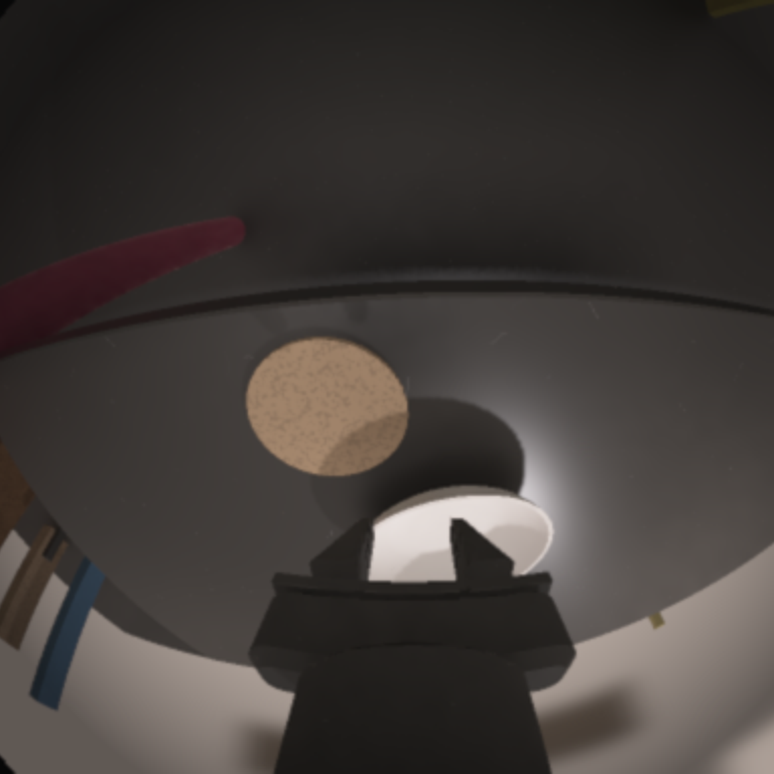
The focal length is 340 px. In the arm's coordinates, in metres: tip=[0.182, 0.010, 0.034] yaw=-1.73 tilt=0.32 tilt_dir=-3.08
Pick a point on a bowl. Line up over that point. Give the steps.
Bowl: pixel (428, 533)
Going straight down, the gripper lands at: (404, 446)
Offset right in the image ≈ 0.017 m
Offset up in the image ≈ -0.084 m
Image right, in the arm's axes = (cos(yaw), sin(yaw)) = (cos(-1.73), sin(-1.73)) = (-0.159, -0.987)
Image up, in the arm's axes = (-sin(yaw), cos(yaw)) = (0.987, -0.159)
Move = offset right · image right + offset up · image up = 0.017 · (-0.159, -0.987) + (-0.084) · (0.987, -0.159) = (-0.086, -0.003) m
Goal = tip + move = (0.182, 0.010) + (-0.086, -0.003) = (0.096, 0.007) m
Distance to move = √((-0.086)² + (-0.003)²) = 0.086 m
Lined up already (within 0.02 m)? 0.086 ≥ 0.02, so no
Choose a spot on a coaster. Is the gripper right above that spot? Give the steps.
Coaster: pixel (327, 406)
Going straight down, the gripper lands at: (404, 446)
Offset right in the image ≈ -0.040 m
Offset up in the image ≈ 0.032 m
Image right, in the arm's axes = (cos(yaw), sin(yaw)) = (cos(-1.73), sin(-1.73)) = (-0.159, -0.987)
Image up, in the arm's axes = (-sin(yaw), cos(yaw)) = (0.987, -0.159)
Move = offset right · image right + offset up · image up = -0.040 · (-0.159, -0.987) + 0.032 · (0.987, -0.159) = (0.038, 0.034) m
Goal = tip + move = (0.182, 0.010) + (0.038, 0.034) = (0.220, 0.044) m
Distance to move = √(0.038² + 0.034²) = 0.051 m
Lined up (within 0.02 m)? 0.051 ≥ 0.02, so no
